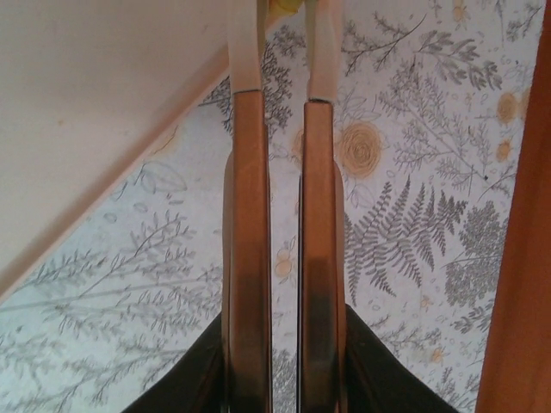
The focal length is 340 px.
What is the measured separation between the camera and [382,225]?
0.26 meters

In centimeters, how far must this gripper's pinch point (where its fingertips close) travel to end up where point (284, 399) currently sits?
18.7

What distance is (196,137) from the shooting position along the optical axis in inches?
7.34

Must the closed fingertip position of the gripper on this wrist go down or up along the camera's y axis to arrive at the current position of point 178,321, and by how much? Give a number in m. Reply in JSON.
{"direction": "down", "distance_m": 0.035}

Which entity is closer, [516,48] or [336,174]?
[336,174]

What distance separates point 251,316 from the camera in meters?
0.07

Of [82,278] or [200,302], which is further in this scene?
[200,302]

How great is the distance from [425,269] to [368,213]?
8.9 cm

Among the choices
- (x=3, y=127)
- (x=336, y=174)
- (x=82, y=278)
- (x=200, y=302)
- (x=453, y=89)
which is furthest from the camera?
(x=453, y=89)

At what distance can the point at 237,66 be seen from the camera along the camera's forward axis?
0.08m

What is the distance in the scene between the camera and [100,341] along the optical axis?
0.597 feet

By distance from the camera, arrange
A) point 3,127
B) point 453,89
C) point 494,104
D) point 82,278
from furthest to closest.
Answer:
point 494,104 → point 453,89 → point 82,278 → point 3,127

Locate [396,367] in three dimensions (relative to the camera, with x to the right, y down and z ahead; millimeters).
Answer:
(23, 31, 65)

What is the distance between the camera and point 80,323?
0.18 metres

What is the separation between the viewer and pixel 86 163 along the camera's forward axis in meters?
0.16

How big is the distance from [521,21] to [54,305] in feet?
1.36

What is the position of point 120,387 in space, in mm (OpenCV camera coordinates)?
(-90, 103, 191)

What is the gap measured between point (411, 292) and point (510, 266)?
180 mm

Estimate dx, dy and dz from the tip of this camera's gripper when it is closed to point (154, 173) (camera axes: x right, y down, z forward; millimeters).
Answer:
(-68, -52, 84)

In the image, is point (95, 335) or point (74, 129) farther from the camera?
point (95, 335)

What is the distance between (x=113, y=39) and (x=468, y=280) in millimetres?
349

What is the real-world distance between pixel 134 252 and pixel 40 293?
4.8 cm

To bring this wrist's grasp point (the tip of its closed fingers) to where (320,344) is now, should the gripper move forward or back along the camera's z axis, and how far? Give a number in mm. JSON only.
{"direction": "back", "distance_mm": 21}

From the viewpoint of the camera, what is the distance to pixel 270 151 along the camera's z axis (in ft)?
0.68

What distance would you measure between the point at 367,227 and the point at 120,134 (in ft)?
0.58

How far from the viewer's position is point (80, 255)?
0.558ft

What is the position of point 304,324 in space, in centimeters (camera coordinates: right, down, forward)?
(0.6, 2.6, 7.6)
